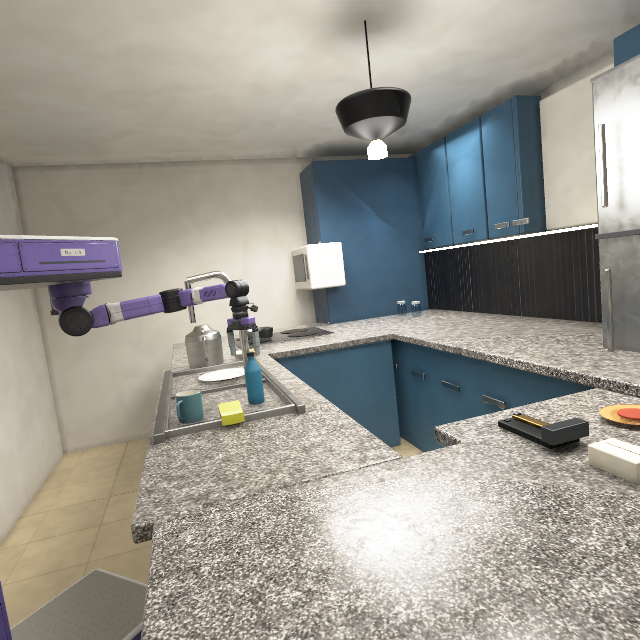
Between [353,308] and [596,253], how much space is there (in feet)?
7.284

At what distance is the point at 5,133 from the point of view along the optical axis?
315.4cm

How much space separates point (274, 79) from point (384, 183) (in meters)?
1.945

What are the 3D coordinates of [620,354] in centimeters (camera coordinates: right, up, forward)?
(136.9, -15.7, 201.5)

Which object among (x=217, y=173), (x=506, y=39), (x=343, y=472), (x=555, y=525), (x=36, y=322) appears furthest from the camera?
(x=217, y=173)

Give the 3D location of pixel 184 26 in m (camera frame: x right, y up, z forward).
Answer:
(-0.645, 1.397, 2.106)

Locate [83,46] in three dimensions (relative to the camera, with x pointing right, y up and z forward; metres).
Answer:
(-1.165, 1.347, 2.178)

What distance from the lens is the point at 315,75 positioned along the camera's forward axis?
2784 millimetres

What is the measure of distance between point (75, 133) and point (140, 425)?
266.6 cm

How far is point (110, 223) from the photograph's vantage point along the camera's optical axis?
4178 millimetres

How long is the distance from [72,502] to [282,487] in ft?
9.185

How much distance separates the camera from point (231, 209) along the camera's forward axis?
14.779 ft

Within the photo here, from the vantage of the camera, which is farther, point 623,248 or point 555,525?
point 623,248

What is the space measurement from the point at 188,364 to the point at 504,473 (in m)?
2.382

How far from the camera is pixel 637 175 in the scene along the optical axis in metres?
1.909

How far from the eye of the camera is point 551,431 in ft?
3.660

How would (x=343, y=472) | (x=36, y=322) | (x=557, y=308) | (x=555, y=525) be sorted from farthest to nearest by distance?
1. (x=36, y=322)
2. (x=557, y=308)
3. (x=343, y=472)
4. (x=555, y=525)

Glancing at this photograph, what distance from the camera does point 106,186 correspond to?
4147mm

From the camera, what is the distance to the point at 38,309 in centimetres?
404.7

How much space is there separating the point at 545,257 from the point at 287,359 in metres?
1.974

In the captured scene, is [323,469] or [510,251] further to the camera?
[510,251]

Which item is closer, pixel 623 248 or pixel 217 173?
pixel 623 248

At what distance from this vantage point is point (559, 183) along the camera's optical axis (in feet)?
10.390
